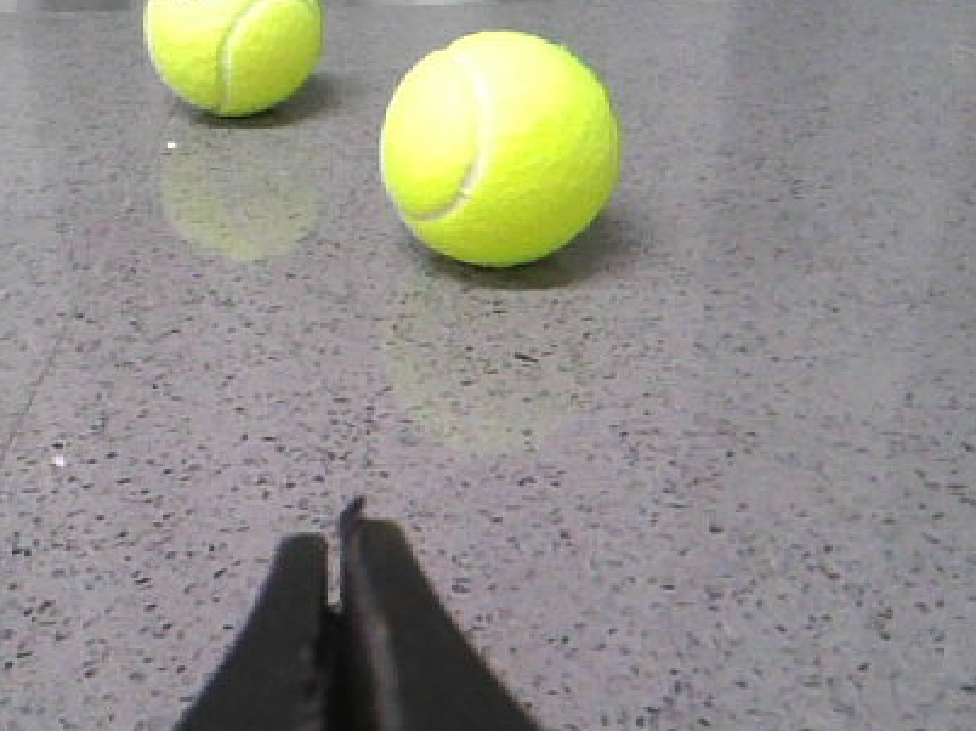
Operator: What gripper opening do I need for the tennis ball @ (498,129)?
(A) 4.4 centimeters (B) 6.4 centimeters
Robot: B
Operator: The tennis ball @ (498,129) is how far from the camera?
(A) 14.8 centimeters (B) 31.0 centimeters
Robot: B
